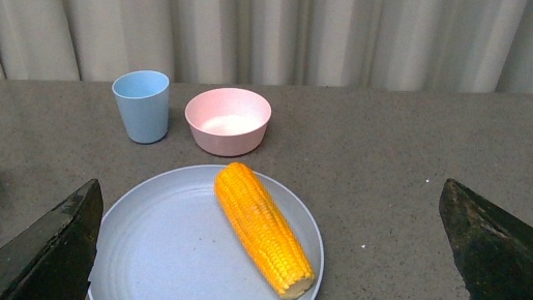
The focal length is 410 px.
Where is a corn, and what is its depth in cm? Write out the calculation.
Pixel: (266, 229)
Opposite edges: (226, 167), (300, 295)
Size in pixels = √((300 − 226)² + (295 − 167)²) = 148 px
True size ≈ 15.0 cm
Distance = focal length × true size ÷ size in pixels = 410 × 15.0 ÷ 148 = 41.6 cm
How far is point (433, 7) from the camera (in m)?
0.65
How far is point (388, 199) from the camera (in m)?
0.48
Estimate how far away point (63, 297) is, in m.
0.08
